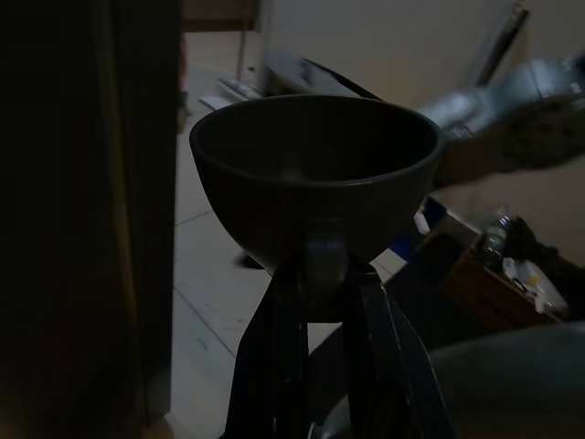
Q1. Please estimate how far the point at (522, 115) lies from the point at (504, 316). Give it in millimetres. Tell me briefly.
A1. Roughly 890 mm.

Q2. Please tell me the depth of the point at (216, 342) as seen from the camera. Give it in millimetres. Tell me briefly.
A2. The camera is 910 mm from the point at (216, 342).

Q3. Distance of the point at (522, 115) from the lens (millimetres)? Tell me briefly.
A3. 222 mm.

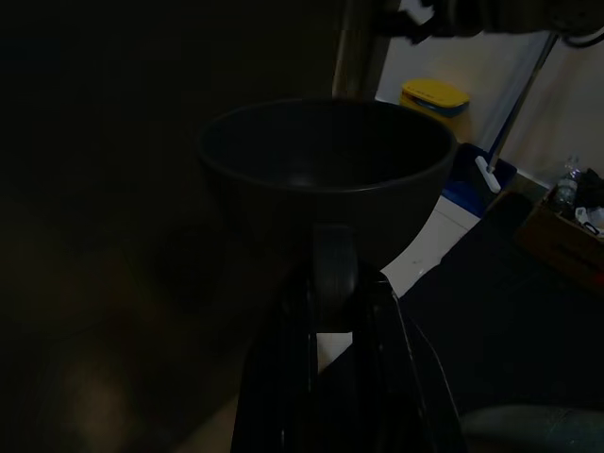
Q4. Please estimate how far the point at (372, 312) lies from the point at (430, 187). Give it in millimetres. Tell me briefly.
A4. Roughly 50 mm.

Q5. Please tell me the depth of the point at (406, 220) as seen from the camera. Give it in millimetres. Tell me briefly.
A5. The camera is 114 mm from the point at (406, 220).

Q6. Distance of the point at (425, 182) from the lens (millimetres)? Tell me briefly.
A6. 107 mm.

